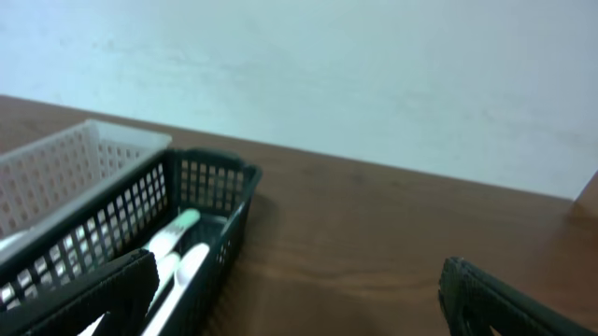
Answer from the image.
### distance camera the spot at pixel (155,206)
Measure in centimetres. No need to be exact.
36

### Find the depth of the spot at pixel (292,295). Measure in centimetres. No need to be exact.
31

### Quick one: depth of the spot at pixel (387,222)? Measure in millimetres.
449

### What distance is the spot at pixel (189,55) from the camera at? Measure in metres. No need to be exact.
0.57

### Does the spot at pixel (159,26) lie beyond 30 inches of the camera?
no

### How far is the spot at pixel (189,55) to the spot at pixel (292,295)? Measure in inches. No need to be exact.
19

